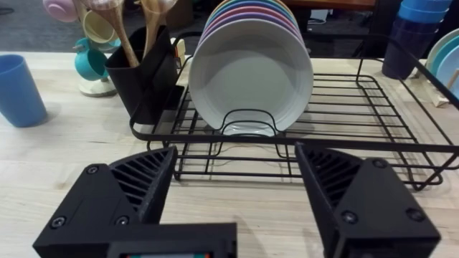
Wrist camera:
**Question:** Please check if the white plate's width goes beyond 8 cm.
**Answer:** yes

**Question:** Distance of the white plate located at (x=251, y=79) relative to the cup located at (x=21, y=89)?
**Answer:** approximately 36 cm

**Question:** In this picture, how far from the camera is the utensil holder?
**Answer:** approximately 36 cm

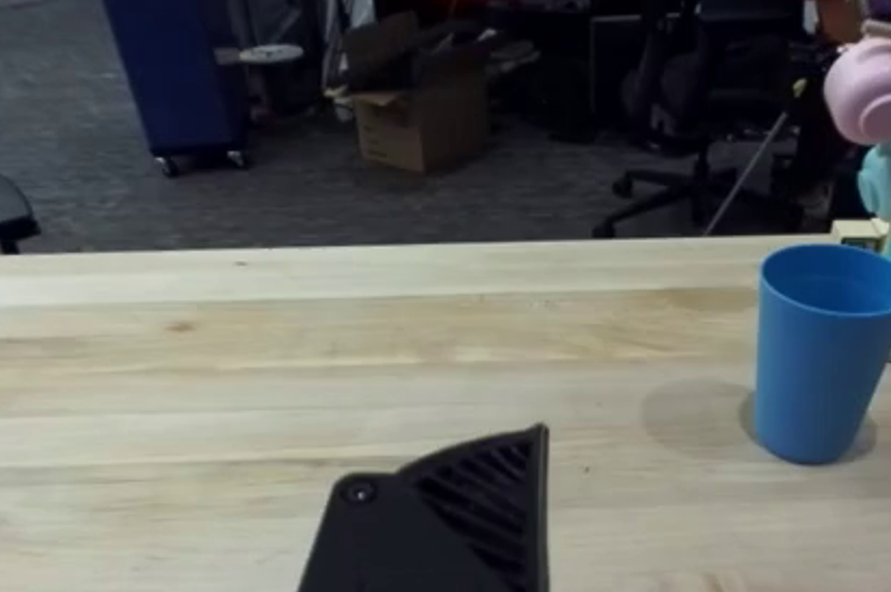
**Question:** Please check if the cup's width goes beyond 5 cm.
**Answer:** yes

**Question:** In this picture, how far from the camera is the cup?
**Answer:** approximately 38 cm

